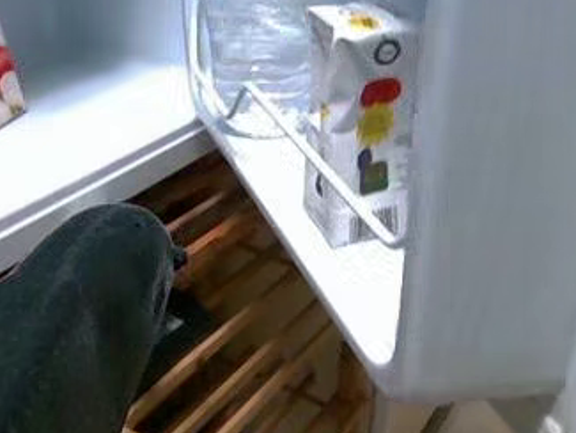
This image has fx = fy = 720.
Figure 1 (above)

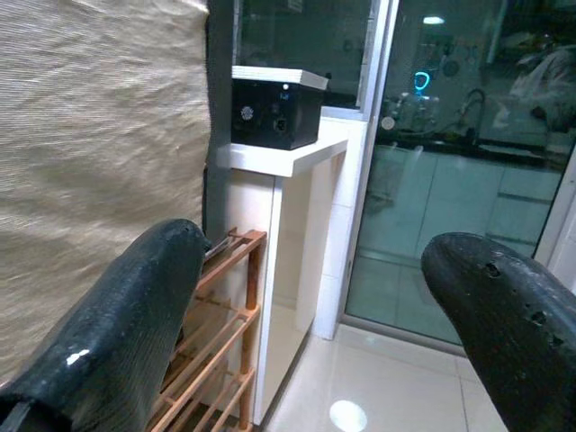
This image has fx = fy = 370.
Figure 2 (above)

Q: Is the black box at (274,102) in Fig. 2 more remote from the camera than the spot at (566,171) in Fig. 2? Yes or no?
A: no
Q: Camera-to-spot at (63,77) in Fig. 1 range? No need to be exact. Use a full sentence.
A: The camera sees the spot at (63,77) in Fig. 1 at a depth of 569 millimetres.
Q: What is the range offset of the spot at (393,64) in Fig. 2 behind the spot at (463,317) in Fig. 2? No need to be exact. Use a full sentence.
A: Along the viewing axis, the spot at (393,64) in Fig. 2 lies beyond the spot at (463,317) in Fig. 2 by 969 millimetres.
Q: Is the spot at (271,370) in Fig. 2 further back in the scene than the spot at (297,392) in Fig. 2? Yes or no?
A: no
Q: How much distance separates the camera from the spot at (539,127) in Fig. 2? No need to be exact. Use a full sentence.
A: The depth of the spot at (539,127) in Fig. 2 is 1008 millimetres.
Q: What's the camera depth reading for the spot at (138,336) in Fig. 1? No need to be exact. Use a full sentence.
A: The range from the camera to the spot at (138,336) in Fig. 1 is 90 millimetres.
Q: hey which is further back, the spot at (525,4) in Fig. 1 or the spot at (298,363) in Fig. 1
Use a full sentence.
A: Given the spot at (525,4) in Fig. 1 and the spot at (298,363) in Fig. 1, the farther one from the lens is the spot at (298,363) in Fig. 1.
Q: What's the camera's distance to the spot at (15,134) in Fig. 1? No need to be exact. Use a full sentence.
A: The spot at (15,134) in Fig. 1 lies at roughly 490 millimetres from the camera.
